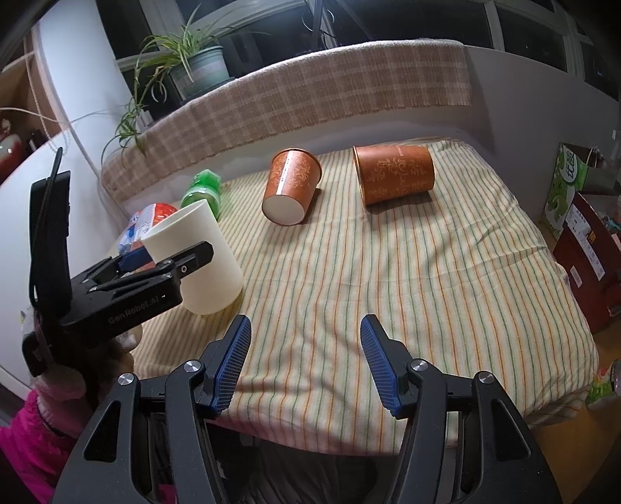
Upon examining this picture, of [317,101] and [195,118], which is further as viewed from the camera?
[195,118]

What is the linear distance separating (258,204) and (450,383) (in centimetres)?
33.9

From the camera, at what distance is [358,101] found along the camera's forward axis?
337mm

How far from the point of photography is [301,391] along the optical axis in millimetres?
154

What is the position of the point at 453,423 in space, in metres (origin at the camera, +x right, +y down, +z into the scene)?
(0.094, 0.105, 0.103)

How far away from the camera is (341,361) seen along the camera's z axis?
163mm

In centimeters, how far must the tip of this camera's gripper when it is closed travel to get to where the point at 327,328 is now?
5.9

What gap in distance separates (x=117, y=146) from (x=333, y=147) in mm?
691

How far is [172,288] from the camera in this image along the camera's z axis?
0.120 meters

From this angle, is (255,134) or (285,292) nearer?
(285,292)

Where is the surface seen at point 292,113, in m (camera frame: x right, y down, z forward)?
(-0.025, -0.254, 0.366)

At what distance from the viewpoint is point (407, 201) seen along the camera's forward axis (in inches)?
9.88

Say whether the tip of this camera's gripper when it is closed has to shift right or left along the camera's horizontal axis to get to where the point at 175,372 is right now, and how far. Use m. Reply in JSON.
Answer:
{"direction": "left", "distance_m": 0.047}

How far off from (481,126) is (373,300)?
1.410ft

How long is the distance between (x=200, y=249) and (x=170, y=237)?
2.8 cm

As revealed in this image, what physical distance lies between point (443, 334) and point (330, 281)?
0.109 metres

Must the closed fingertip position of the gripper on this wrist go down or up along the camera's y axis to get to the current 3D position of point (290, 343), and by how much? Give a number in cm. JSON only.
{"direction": "down", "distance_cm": 3.2}

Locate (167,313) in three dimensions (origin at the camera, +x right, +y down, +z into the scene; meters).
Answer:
(-0.171, 0.068, 0.252)

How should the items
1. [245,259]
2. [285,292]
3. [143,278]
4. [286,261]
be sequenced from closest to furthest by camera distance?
[143,278]
[285,292]
[286,261]
[245,259]

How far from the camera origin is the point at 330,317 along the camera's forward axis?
187 mm

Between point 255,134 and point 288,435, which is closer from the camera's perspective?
point 288,435

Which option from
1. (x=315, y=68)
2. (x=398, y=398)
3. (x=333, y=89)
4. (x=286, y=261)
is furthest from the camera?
(x=333, y=89)

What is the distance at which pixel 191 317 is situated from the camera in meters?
0.235

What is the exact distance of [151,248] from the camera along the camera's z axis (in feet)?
0.550

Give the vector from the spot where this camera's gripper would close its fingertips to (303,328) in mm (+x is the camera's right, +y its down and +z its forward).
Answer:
(-3, 21, 60)

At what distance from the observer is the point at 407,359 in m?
0.078

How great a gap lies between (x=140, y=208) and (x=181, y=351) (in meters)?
0.564
